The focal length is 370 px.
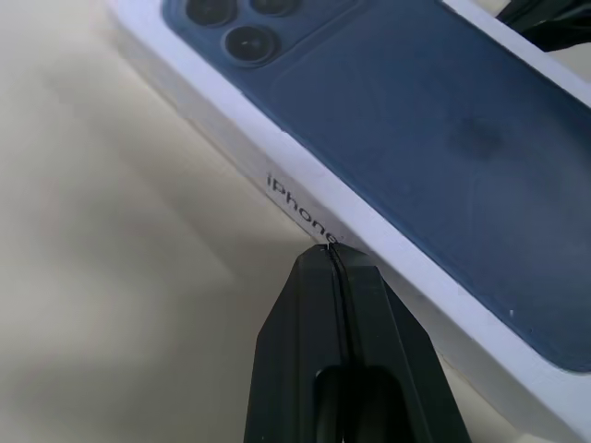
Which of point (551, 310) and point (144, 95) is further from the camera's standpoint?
point (144, 95)

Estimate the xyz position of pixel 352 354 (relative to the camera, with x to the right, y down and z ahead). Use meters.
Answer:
(0.009, 0.021, 0.059)

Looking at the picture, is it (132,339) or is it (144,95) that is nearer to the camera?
(132,339)

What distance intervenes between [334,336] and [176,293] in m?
0.05

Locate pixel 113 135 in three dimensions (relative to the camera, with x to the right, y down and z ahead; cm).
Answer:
(-5.5, -2.7, 10.8)

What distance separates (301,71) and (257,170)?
0.093ft

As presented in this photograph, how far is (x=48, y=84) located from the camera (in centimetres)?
10.8

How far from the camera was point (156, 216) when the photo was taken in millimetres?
101

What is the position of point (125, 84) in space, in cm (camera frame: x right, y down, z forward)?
(-5.5, -4.5, 11.6)

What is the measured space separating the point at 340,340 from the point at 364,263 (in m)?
0.02

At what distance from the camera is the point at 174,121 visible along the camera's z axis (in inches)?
4.52

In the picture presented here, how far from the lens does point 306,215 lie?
0.09m

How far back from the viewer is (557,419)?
7.5 centimetres

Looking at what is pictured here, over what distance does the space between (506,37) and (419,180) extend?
0.06 m

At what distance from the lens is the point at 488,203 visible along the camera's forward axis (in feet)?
0.30

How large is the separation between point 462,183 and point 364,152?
2.6 centimetres

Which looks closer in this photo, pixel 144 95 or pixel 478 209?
pixel 478 209

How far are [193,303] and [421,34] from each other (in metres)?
0.10

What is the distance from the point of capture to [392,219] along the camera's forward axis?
8.4cm

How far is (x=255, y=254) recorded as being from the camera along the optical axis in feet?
0.34

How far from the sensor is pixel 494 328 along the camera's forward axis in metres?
0.08
